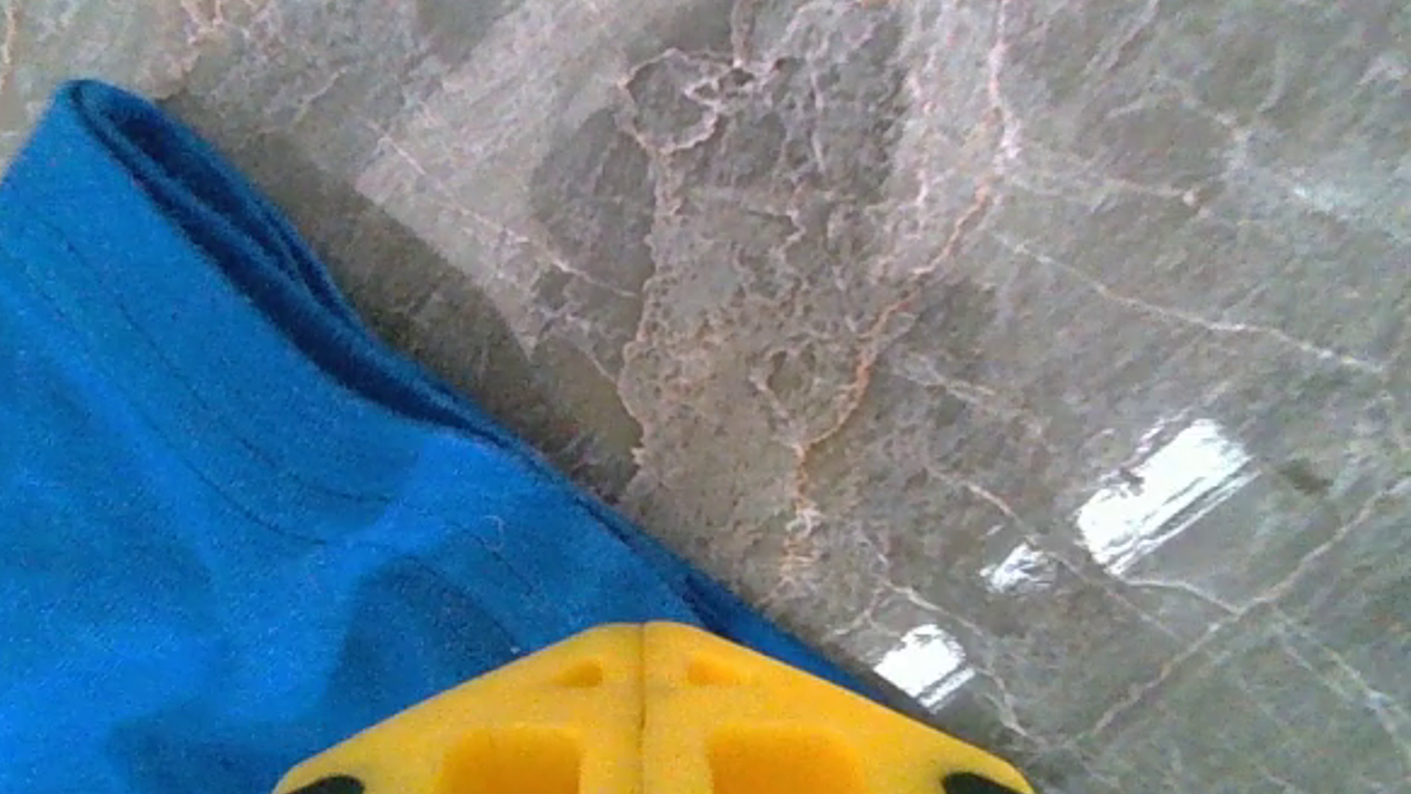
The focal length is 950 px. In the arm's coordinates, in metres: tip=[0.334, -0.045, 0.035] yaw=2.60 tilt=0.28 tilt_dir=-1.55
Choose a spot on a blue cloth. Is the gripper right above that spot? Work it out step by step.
Blue cloth: at (187, 528)
Spot straight below the gripper: (666, 607)
Gap right in the picture: about -0.051 m
Gap up in the picture: about 0.010 m
Picture right, in the arm's axes = (cos(yaw), sin(yaw)) = (cos(2.60), sin(2.60)) = (-0.857, 0.516)
Picture up, in the arm's axes = (-sin(yaw), cos(yaw)) = (-0.516, -0.857)
Move = gap right * picture right + gap up * picture up = -0.051 * (-0.857, 0.516) + 0.010 * (-0.516, -0.857) = (0.039, -0.035) m
Goal = tip + move = (0.334, -0.045) + (0.039, -0.035) = (0.373, -0.080) m
Distance to move = sqrt(0.039^2 + (-0.035)^2) = 0.052 m
Lined up (within 0.02 m)? 0.052 >= 0.02, so no
